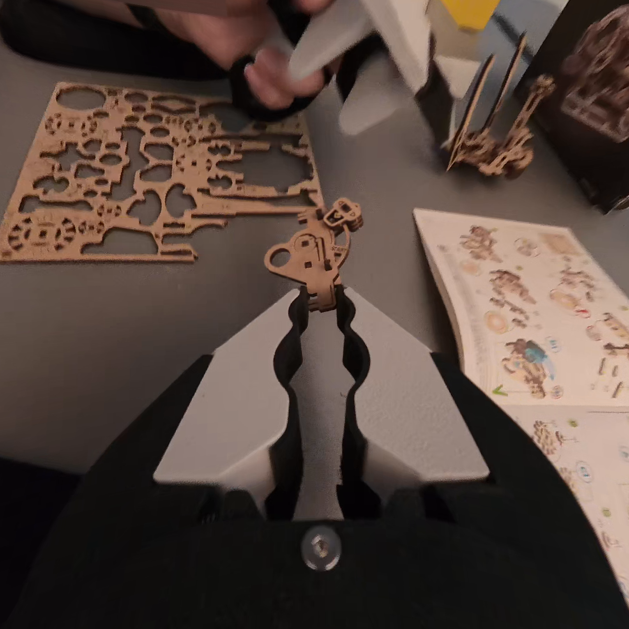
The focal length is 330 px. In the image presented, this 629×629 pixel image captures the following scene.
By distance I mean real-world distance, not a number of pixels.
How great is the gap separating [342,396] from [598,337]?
6.55 inches

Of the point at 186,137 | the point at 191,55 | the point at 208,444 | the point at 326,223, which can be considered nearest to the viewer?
the point at 208,444

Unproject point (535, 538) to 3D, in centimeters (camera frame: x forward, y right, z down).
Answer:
(5.3, 3.7, 3.7)

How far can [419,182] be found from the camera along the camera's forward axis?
0.886 ft

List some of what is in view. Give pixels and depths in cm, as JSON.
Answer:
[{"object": "dark kit box", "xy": [624, 67], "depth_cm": 26.4}, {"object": "partly built wooden assembly", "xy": [491, 144], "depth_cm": 27.9}, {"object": "instruction booklet", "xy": [547, 315], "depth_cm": 20.1}, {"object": "punched-out plywood sheet", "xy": [146, 178], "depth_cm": 22.3}]

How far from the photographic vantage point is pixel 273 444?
7.0 centimetres

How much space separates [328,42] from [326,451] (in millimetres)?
185

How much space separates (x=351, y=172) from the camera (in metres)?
0.262

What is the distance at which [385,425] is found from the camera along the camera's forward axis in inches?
2.88

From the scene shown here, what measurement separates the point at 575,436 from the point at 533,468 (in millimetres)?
156

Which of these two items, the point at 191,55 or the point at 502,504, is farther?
the point at 191,55

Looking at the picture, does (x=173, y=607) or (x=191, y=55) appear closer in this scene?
(x=173, y=607)

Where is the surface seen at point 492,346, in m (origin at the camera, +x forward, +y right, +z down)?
(0.183, 0.102, 0.018)

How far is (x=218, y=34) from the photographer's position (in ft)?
0.693

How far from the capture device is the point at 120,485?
0.209 ft

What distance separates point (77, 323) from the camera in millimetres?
168

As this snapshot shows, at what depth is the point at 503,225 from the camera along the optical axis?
259 mm

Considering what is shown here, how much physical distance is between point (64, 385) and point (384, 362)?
14.6 cm
